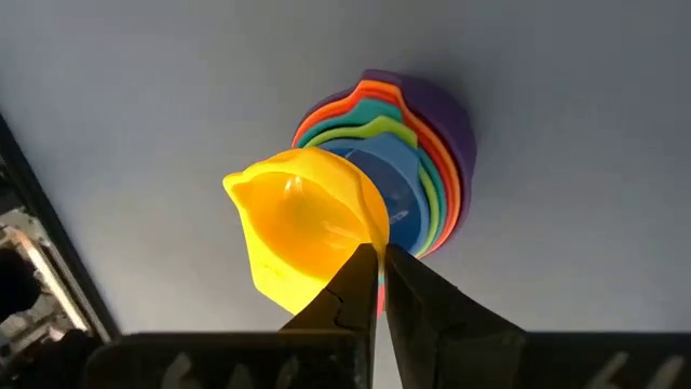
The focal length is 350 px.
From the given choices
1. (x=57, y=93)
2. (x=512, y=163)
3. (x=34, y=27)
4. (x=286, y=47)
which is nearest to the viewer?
(x=512, y=163)

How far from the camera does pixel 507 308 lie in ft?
0.734

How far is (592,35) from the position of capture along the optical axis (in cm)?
13.7

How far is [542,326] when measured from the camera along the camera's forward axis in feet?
0.719

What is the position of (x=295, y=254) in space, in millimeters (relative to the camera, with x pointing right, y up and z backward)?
(-20, -21, -131)

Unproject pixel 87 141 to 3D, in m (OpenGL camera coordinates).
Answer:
(-0.262, 0.057, -0.347)

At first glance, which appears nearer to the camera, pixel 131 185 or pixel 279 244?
pixel 279 244

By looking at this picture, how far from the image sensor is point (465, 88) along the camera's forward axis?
0.168m

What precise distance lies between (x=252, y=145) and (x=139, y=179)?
0.544ft

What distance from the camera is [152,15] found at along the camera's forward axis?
0.231m

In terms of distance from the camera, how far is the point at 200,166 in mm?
288

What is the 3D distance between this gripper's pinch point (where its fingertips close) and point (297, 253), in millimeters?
37

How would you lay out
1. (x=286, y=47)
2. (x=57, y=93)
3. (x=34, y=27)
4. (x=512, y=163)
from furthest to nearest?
(x=57, y=93) → (x=34, y=27) → (x=286, y=47) → (x=512, y=163)

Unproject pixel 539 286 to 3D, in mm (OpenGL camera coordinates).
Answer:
(113, -53, -206)

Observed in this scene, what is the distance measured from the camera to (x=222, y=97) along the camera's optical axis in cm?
23.8

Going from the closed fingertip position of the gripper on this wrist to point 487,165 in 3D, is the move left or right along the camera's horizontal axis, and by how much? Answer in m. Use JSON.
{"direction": "right", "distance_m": 0.062}

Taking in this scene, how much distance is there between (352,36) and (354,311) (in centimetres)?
15.4

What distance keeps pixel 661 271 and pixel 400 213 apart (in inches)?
5.60

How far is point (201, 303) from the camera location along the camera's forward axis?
16.41 inches

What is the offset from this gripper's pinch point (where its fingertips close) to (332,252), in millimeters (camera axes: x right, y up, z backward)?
(-16, -1, -22)

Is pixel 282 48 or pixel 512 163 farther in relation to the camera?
pixel 282 48

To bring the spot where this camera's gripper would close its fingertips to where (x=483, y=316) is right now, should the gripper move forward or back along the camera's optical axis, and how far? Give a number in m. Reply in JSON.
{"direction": "back", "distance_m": 0.047}

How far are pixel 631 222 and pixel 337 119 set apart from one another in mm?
149

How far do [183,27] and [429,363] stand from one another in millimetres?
246

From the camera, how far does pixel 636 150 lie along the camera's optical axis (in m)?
0.151

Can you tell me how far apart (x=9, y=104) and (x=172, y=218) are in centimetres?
23.0

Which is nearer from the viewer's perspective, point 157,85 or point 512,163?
point 512,163
